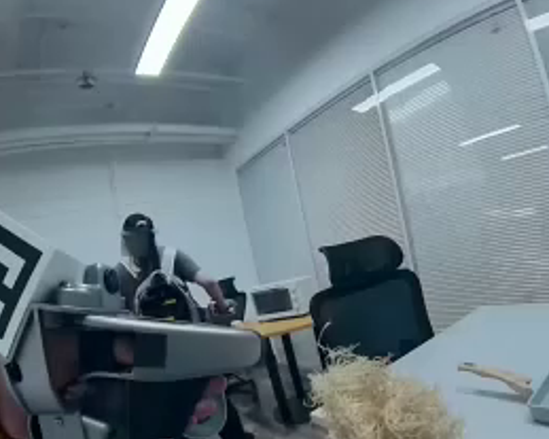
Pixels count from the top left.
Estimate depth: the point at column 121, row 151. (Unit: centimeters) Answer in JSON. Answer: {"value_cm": 327.5}
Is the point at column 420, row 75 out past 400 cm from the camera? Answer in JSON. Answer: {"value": false}
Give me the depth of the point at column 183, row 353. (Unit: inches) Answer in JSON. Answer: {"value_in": 6.5}
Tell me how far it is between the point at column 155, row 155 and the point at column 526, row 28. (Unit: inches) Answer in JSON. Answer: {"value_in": 126.4}
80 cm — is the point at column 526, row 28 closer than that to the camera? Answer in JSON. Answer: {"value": false}
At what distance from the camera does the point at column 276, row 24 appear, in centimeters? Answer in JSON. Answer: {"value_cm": 277.8}
